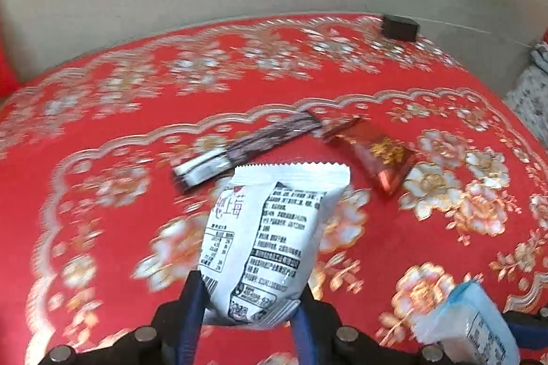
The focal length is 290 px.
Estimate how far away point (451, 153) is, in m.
0.234
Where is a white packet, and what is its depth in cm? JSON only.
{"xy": [263, 233], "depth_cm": 10.2}
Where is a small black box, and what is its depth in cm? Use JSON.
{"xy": [402, 29], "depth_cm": 38.3}
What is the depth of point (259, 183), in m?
0.118
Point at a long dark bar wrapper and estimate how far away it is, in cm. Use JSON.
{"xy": [200, 169], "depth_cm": 22.4}
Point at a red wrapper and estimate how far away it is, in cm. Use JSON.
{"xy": [386, 161], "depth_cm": 20.1}
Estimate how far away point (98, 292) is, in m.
0.176
